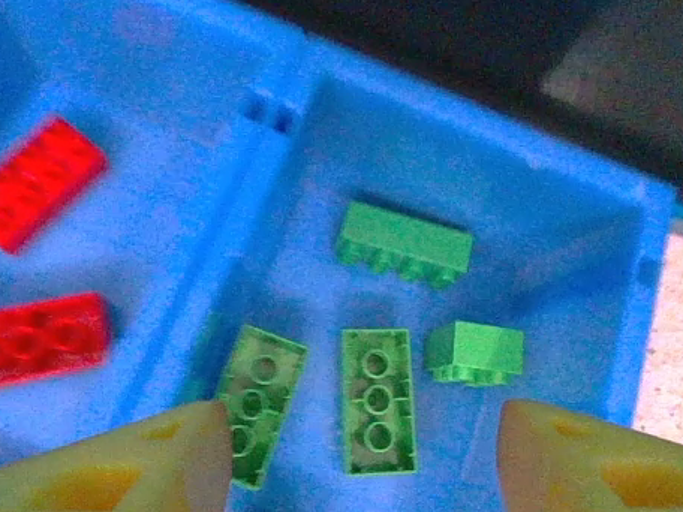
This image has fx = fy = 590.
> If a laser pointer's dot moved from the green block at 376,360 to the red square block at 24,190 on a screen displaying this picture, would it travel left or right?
Left
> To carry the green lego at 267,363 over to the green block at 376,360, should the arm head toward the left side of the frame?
No
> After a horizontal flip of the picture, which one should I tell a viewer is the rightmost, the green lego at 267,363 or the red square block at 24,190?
The red square block
